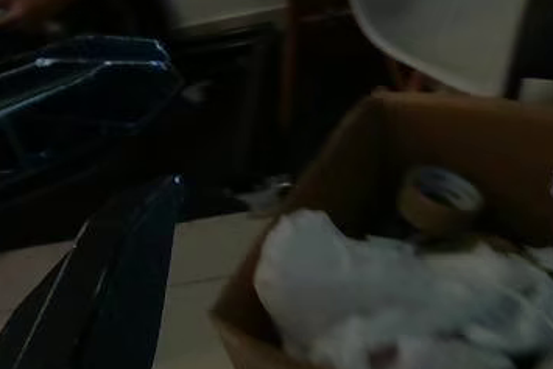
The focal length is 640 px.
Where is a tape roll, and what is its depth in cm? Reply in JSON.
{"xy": [440, 203], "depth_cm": 58.4}
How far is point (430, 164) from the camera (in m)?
0.61
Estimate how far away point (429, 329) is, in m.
0.42
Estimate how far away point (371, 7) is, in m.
1.08
